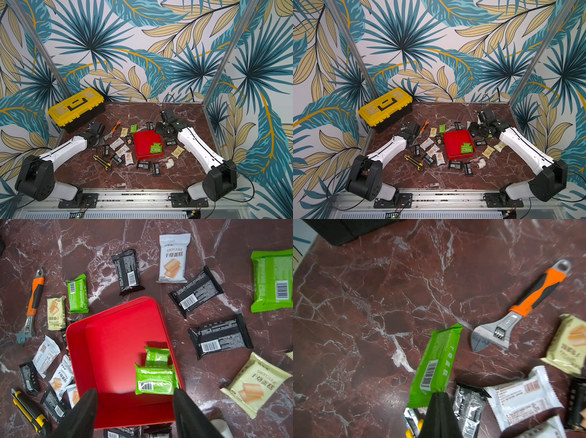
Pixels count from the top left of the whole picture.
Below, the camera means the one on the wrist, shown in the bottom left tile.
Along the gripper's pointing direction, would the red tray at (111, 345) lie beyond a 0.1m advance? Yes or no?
Yes.
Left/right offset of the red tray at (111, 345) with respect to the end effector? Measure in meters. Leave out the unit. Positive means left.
0.050
